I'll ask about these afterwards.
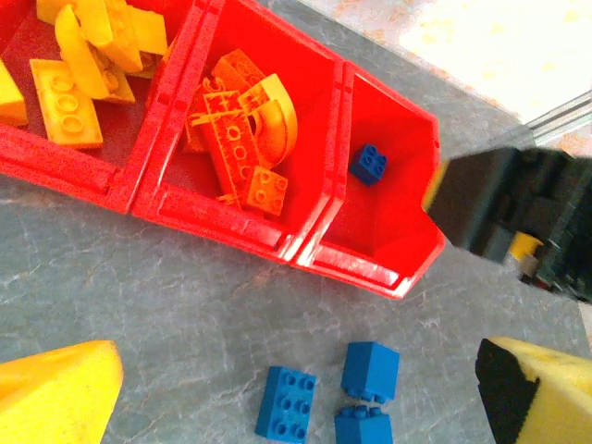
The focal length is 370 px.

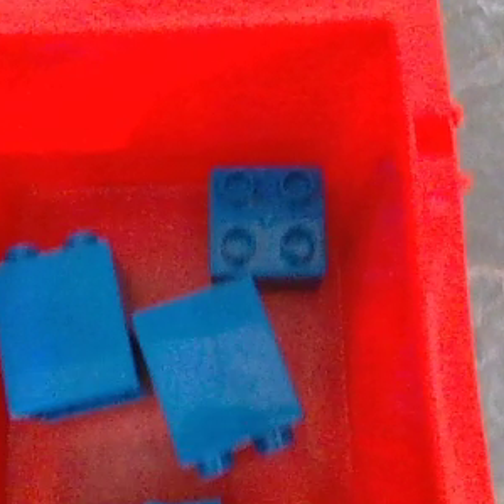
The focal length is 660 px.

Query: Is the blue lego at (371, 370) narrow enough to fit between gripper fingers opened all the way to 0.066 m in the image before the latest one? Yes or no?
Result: yes
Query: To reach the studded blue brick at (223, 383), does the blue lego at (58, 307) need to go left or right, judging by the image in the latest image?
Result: right
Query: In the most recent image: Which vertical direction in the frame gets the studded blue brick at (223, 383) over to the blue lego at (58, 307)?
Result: up
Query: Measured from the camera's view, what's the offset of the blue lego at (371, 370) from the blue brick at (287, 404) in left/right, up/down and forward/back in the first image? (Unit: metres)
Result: right by 0.067 m, then up by 0.011 m, then forward by 0.033 m
